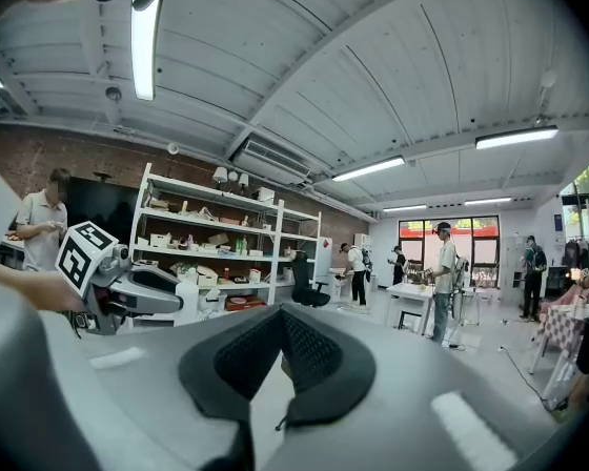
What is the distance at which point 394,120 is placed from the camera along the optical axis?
1.540m

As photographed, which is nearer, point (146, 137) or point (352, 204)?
point (146, 137)

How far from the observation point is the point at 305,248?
338.9 centimetres

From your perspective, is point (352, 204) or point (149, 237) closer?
point (149, 237)

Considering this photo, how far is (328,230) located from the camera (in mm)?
4351

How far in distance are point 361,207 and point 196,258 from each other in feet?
16.631

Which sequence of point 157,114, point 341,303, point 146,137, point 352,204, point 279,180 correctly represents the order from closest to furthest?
point 157,114 → point 146,137 → point 279,180 → point 341,303 → point 352,204

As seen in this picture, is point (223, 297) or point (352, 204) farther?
point (352, 204)

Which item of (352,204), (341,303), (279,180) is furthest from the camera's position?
(352,204)

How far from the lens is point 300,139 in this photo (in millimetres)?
2188

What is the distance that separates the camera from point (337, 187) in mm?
3931

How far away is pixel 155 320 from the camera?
4.903 ft

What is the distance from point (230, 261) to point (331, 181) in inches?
110.23

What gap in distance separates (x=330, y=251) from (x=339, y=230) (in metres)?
1.402

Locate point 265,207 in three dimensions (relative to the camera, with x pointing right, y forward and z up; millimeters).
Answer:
(-469, 2521, 454)

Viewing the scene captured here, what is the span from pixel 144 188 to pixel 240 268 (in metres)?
1.938

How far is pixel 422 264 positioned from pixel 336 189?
382.3 centimetres

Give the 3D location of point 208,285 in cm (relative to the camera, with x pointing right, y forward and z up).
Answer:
(-105.9, 177.8, -63.5)

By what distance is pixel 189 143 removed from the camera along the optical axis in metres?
2.192

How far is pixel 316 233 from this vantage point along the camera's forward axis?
3538 millimetres

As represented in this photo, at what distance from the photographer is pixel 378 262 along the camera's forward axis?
17.908ft

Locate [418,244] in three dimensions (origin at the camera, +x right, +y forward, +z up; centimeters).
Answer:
(419.0, 469.9, -33.5)

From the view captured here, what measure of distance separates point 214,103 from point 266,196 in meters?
1.504
